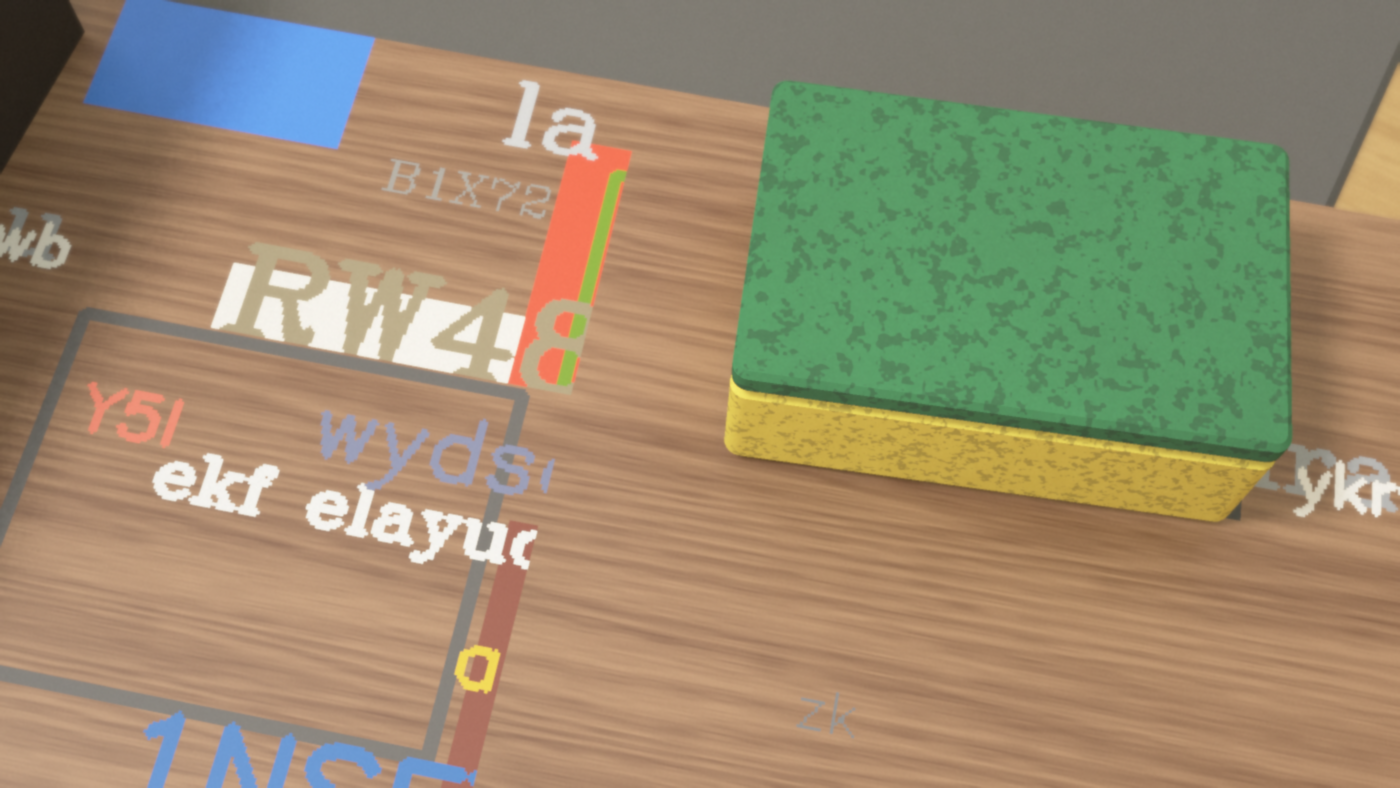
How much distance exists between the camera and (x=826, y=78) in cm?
31.4

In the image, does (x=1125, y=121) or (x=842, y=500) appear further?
(x=1125, y=121)

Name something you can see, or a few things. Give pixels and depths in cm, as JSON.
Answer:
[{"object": "sponge", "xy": [1015, 302], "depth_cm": 25.7}]

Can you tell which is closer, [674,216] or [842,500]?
[842,500]

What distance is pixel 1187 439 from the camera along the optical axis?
0.818 feet

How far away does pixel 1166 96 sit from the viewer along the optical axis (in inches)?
12.38

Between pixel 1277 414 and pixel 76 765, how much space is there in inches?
7.53

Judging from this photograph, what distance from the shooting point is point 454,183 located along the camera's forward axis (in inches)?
11.87

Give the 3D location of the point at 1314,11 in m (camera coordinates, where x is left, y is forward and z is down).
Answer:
(-0.120, 0.324, -0.075)

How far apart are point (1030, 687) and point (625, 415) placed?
3.17 inches

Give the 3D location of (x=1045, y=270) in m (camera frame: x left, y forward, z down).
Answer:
(-0.054, 0.260, -0.019)

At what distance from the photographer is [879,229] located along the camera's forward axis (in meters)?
0.262

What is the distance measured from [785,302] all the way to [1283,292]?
0.078 m

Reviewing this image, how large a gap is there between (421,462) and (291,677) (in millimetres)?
41

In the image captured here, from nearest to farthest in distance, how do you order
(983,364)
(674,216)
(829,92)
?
1. (983,364)
2. (829,92)
3. (674,216)

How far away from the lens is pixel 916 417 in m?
0.257

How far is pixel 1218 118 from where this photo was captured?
313 mm

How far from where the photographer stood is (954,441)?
261mm
